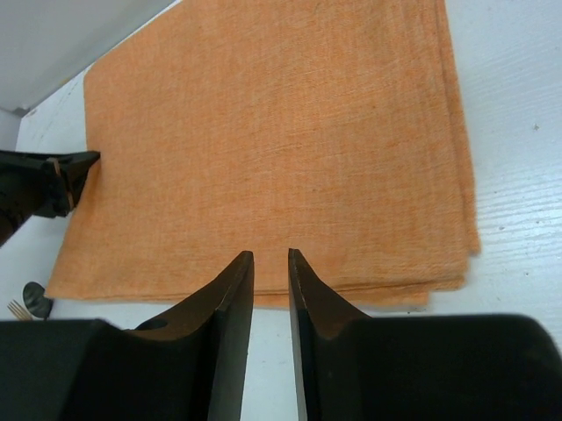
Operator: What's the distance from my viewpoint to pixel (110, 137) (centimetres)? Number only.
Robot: 45
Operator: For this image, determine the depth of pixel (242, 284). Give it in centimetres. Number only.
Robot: 12
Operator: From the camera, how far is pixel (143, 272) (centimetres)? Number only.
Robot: 35
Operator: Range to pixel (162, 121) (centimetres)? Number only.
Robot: 40
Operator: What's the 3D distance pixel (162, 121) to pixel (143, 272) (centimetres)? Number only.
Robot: 17
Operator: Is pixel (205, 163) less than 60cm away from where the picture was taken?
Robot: Yes.
